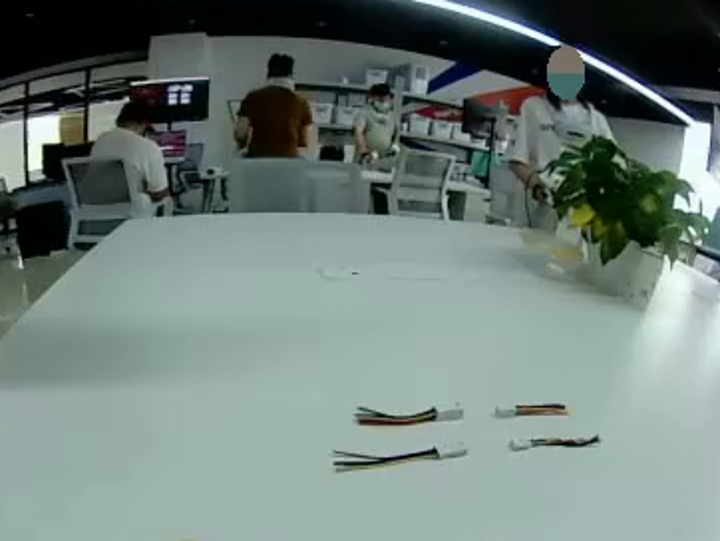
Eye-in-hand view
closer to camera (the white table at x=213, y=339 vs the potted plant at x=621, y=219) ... The white table
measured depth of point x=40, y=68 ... 4.253 m
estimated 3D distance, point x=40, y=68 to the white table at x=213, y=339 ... 6.633 m
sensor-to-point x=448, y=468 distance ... 0.272 m
